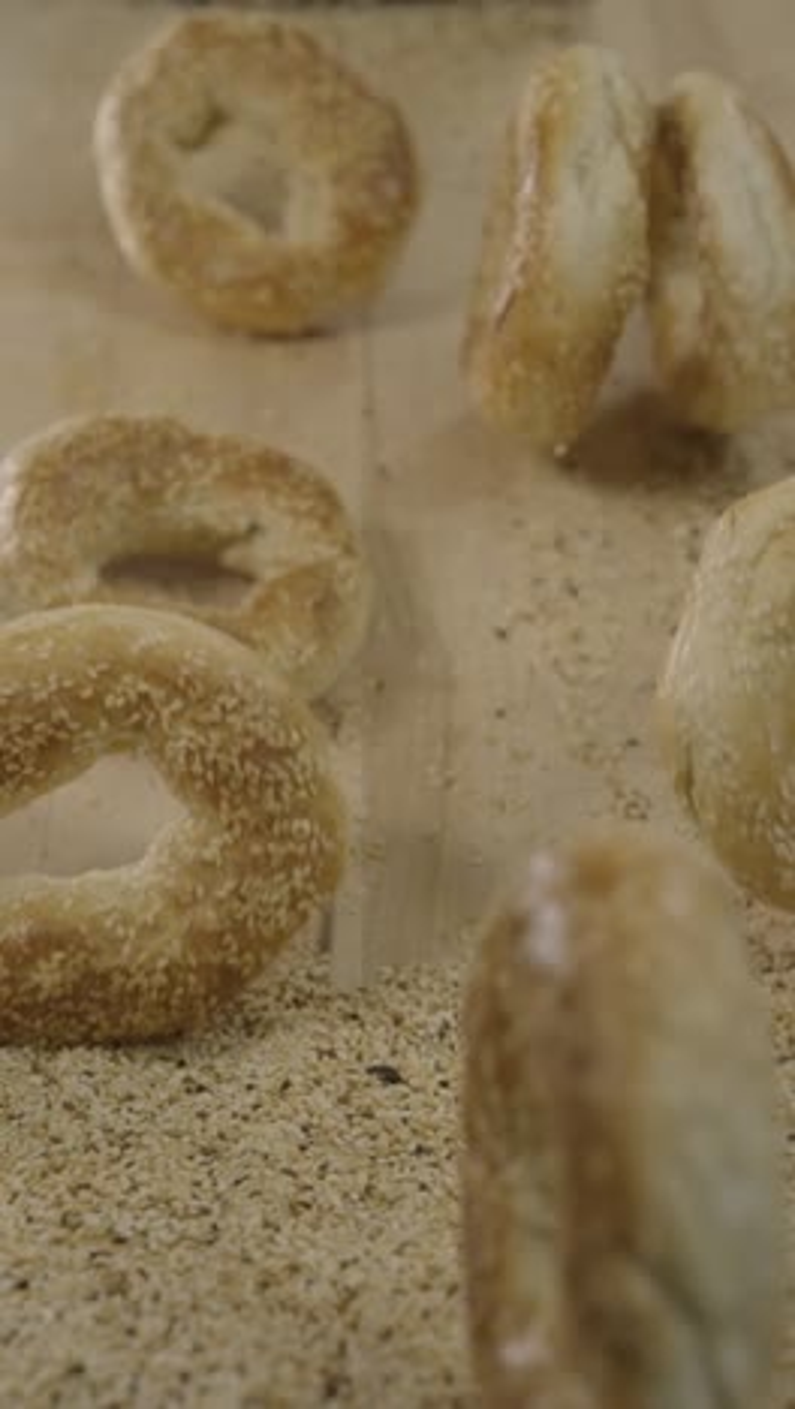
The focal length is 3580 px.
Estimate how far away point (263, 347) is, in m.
1.06
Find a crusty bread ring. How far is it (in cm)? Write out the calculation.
Pixel: (561, 248)
Endpoints: (528, 435), (597, 49)
Apparent span = sqrt((597 - 528)^2 + (435 - 49)^2) = 392 px
Physical span: about 10.5 cm
Depth = focal length * physical span / apparent span = 3580 * 10.5 / 392 = 95.9 cm
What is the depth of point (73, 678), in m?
0.83
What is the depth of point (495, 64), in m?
1.20
